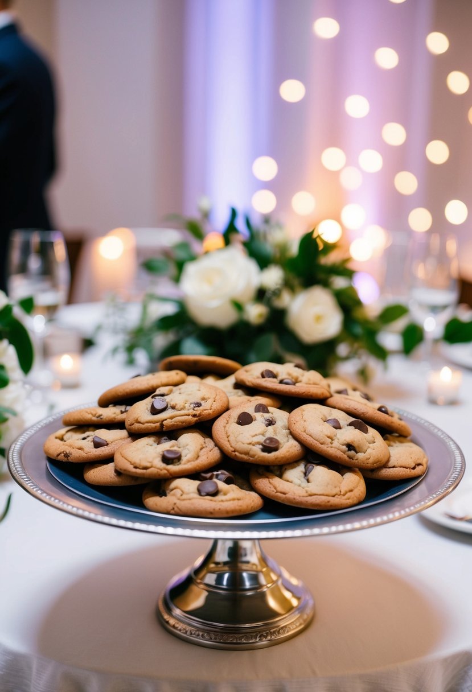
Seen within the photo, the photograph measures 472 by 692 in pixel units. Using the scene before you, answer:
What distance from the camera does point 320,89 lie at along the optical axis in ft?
13.3

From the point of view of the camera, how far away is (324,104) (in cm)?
407

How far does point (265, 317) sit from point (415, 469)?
2.34 ft

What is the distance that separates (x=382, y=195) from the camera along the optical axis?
390cm

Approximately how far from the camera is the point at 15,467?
2.42ft

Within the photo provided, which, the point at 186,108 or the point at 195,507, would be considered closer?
the point at 195,507

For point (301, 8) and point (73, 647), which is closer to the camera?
point (73, 647)

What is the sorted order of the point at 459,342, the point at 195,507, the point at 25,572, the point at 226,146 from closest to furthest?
the point at 195,507, the point at 25,572, the point at 459,342, the point at 226,146

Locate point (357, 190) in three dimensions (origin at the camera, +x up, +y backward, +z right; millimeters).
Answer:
(858, -4047, 674)

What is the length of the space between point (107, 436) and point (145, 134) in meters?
4.17

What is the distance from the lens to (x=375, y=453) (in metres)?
0.72

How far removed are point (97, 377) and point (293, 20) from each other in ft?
10.3

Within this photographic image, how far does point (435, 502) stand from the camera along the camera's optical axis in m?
0.68

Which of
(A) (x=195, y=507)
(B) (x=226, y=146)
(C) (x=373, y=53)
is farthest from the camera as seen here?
(B) (x=226, y=146)

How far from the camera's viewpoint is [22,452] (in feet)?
2.57

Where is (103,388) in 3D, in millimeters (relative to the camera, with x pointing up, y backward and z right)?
(-91, -1544, -280)

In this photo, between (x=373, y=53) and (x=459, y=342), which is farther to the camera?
(x=373, y=53)

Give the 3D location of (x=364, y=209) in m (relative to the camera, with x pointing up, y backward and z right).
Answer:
(0.75, -4.03, 0.70)

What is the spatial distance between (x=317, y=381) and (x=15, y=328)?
19.5 inches

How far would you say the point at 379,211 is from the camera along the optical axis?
12.9 ft

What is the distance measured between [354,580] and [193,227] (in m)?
0.95

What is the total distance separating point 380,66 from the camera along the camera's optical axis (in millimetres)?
3760

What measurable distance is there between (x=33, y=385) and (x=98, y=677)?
3.14ft
